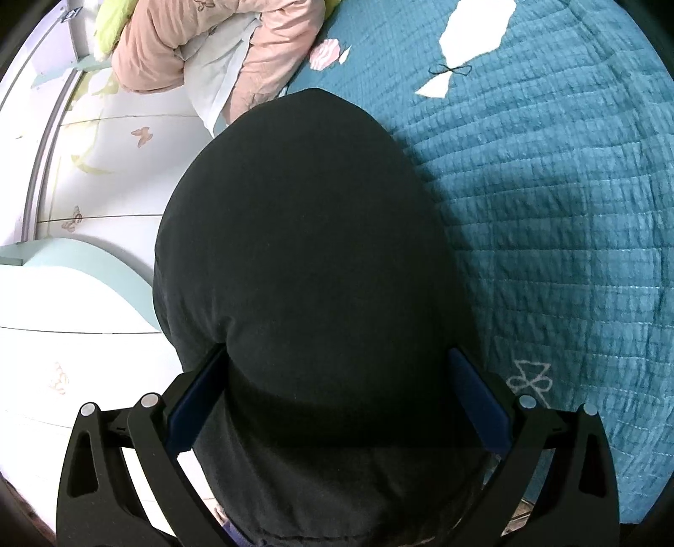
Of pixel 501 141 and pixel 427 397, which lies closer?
pixel 427 397

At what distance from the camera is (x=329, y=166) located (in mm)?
118

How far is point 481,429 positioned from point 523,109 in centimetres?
17.5

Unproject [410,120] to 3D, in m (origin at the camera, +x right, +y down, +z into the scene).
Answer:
(0.063, -0.133, 0.191)

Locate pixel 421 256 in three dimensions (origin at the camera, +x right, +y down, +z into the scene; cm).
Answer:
(3.7, -0.8, 11.1)

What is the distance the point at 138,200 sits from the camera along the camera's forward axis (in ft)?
2.182

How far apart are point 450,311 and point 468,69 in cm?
17.8

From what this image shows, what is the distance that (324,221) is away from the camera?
11.1 centimetres

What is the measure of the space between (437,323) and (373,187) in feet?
0.225

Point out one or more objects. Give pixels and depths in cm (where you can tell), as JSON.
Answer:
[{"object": "white wardrobe", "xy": [84, 177]}, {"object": "teal quilted bedspread", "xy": [548, 211], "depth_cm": 10.6}]

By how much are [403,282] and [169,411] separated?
0.333ft

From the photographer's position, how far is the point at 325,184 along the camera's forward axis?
0.116 meters

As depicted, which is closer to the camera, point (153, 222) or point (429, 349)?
point (429, 349)

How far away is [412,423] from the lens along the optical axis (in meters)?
0.094

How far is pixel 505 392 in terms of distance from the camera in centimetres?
7.0

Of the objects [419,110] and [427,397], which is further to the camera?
[419,110]

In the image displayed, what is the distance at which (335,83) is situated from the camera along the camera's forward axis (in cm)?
28.3

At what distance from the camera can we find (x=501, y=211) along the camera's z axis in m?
0.132
